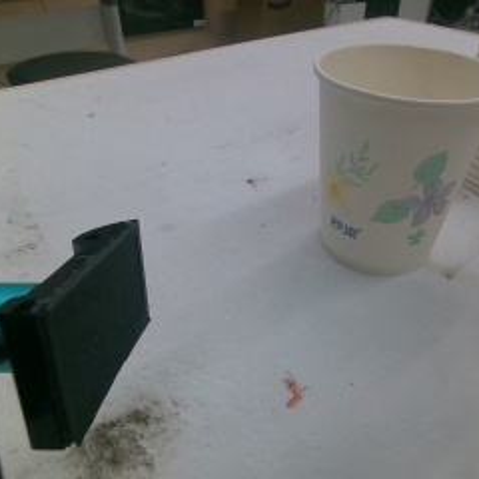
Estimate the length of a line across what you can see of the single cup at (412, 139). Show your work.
True span ≈ 10.0 cm
Edges: (412, 46), (412, 270)
Span in the image = 270 - 46 = 224 px
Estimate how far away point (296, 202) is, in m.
0.236
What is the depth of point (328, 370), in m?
0.151
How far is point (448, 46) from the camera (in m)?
0.538
